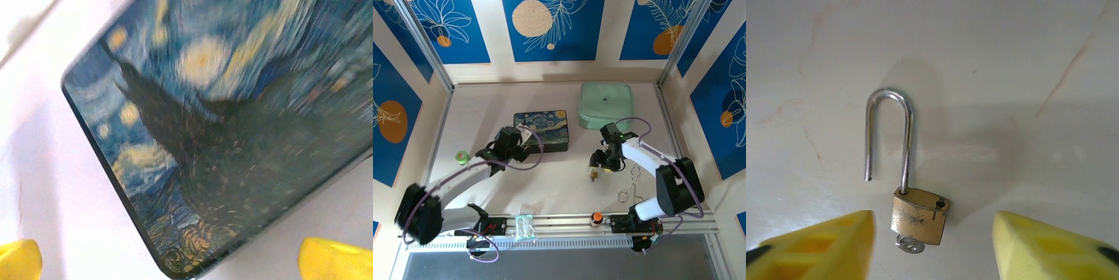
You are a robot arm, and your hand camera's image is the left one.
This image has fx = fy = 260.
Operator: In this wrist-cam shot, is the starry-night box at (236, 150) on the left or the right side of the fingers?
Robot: Right.
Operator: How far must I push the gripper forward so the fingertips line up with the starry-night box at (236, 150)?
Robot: 1.8 inches.
